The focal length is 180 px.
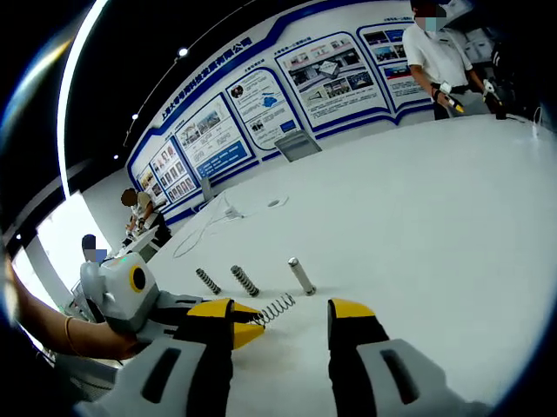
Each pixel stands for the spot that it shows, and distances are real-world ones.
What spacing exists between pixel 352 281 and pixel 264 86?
7.626 feet

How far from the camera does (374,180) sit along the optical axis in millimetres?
406

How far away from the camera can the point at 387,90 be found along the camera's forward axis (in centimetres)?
143.1

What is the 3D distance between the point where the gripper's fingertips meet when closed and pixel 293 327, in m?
0.088

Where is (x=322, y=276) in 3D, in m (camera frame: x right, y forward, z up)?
(0.055, 0.234, -0.083)

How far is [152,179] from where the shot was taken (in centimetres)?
328.9

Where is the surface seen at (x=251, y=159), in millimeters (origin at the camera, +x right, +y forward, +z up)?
(-428, 2444, 778)

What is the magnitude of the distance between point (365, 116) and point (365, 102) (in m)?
0.180

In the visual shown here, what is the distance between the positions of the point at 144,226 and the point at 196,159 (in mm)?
1360

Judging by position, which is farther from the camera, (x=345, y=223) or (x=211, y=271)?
(x=211, y=271)

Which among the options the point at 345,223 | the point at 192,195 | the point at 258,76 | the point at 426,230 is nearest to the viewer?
the point at 426,230

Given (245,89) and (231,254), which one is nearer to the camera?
(231,254)

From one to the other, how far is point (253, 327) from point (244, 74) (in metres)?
2.516

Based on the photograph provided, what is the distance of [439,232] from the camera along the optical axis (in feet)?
0.597

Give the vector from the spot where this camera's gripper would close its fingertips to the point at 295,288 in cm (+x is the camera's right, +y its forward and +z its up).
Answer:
(1.5, 11.1, -3.9)

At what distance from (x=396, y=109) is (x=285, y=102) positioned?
130.9 centimetres

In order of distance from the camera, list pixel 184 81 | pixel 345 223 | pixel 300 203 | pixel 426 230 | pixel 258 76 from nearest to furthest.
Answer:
pixel 426 230
pixel 345 223
pixel 300 203
pixel 258 76
pixel 184 81

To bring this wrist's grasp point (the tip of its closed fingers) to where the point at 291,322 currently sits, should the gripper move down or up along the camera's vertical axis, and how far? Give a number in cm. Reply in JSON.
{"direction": "down", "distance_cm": 6.5}

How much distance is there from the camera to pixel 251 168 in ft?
8.252

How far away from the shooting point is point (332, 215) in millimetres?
358

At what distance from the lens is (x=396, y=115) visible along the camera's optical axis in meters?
1.558

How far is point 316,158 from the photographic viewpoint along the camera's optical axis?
2.989 feet

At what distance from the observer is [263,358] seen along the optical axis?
156 millimetres

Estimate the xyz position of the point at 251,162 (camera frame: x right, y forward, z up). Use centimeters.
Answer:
(-41.8, 247.0, 73.4)

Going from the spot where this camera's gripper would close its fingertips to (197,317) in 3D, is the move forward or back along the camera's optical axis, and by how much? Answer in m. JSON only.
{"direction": "back", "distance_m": 0.049}

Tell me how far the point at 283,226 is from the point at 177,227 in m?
4.329
